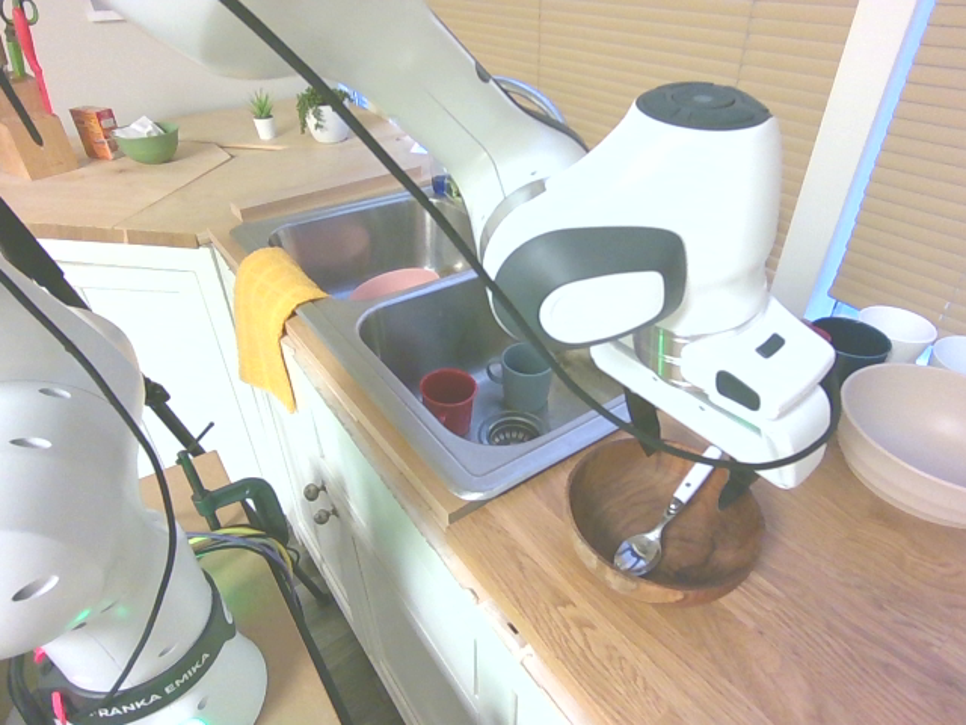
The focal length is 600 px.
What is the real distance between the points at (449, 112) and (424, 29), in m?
0.05
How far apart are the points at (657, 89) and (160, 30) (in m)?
0.24
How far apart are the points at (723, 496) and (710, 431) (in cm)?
8.2
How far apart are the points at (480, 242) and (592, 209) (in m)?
0.08
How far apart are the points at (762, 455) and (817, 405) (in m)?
0.05
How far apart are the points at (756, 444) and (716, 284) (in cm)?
12.9
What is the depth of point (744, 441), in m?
0.42
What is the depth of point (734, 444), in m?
0.43
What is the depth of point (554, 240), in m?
0.31
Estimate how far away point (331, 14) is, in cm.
24.2
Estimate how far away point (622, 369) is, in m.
0.50
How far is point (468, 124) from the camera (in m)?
0.38
